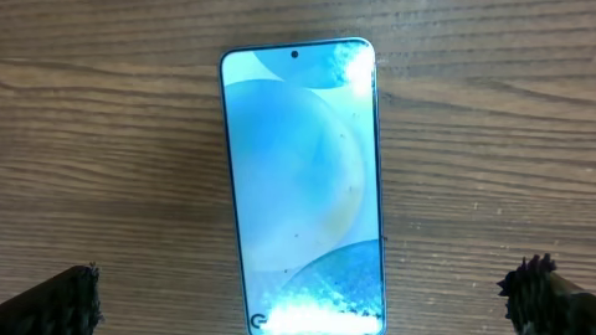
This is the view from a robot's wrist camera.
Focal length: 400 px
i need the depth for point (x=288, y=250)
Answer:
8 inches
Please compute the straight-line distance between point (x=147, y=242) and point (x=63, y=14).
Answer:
5 inches
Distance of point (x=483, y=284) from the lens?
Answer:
9 inches
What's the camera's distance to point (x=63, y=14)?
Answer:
8 inches
